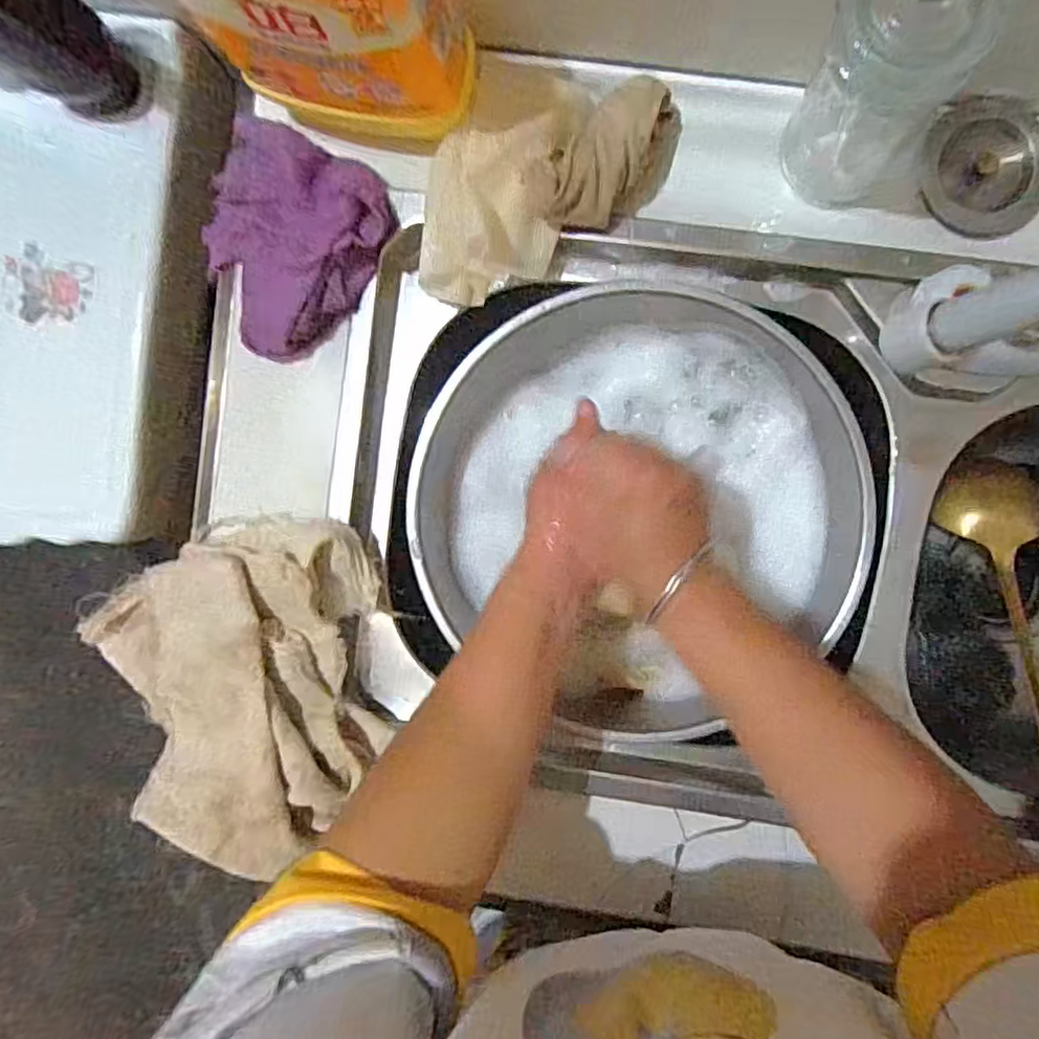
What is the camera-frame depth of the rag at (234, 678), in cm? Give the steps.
Edges: (262, 516), (262, 884)
True size across the line of sight ≈ 24.9 cm
Size in pixels = 884 − 516 = 368 px
Focal length ≈ 640 px
Distance from the camera = focal length × true size ÷ size in pixels = 640 × 24.9 ÷ 368 = 43.3 cm
